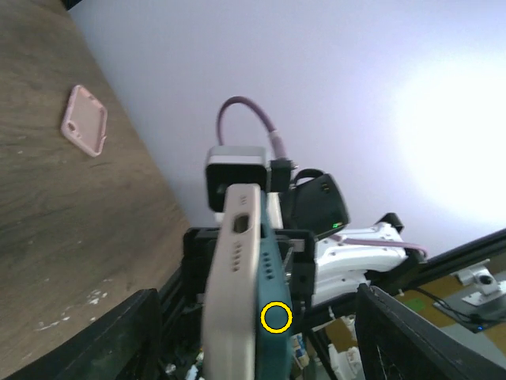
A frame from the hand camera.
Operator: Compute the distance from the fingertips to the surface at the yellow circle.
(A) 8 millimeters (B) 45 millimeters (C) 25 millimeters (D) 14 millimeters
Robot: C
